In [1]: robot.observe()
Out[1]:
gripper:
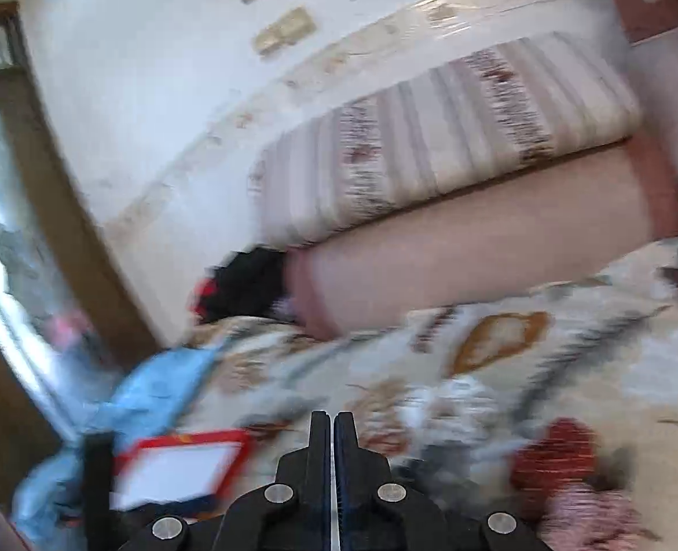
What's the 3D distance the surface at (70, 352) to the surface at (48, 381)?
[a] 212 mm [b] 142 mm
b
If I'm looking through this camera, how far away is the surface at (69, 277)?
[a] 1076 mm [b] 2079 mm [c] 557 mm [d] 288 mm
a
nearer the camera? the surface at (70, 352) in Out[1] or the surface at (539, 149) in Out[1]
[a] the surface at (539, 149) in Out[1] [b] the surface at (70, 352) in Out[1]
a
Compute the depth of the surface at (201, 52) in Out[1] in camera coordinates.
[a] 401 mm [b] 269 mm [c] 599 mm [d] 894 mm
d
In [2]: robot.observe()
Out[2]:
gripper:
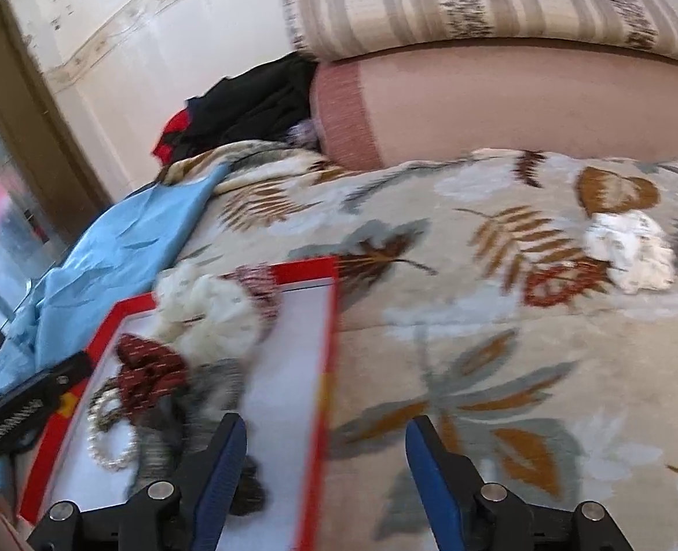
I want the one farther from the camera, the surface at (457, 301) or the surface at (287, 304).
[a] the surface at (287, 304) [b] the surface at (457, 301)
a
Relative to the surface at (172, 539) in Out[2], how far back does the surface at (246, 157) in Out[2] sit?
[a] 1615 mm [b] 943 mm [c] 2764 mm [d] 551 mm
d
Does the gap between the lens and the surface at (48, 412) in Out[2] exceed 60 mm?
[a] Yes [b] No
a
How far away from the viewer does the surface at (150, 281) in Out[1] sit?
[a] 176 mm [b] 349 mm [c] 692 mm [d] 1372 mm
d
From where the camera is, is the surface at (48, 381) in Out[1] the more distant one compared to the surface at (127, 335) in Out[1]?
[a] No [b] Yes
a
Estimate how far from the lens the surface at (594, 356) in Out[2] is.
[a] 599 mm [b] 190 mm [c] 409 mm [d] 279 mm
b
